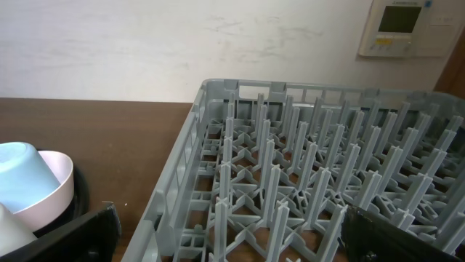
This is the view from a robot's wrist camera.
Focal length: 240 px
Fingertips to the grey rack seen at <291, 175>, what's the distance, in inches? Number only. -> 11.5
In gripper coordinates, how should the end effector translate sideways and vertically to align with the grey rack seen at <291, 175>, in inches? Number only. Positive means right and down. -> 3.7, 5.7
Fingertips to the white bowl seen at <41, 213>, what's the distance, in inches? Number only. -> 11.3
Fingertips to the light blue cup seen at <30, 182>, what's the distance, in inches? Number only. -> 11.2
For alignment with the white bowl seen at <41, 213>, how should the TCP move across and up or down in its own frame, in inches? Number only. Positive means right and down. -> -8.7, 5.1
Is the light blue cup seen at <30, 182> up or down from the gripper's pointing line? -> down
